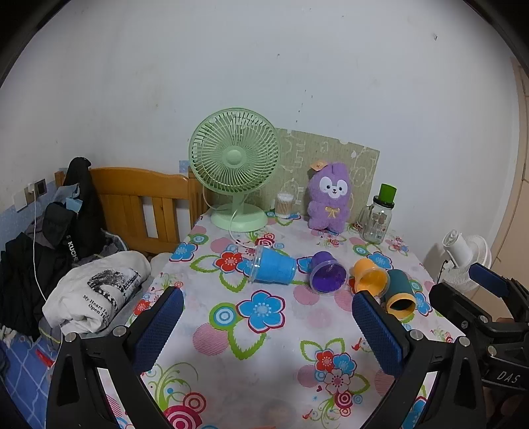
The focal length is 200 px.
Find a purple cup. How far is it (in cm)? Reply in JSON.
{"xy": [327, 277], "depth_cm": 40.7}
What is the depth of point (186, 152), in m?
0.630
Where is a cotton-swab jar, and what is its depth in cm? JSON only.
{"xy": [283, 200], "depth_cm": 64.8}
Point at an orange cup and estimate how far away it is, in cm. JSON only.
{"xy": [372, 279], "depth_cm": 39.3}
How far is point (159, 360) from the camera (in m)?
0.219
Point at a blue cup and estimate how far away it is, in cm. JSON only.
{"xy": [270, 267], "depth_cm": 37.0}
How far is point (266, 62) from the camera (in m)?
0.477
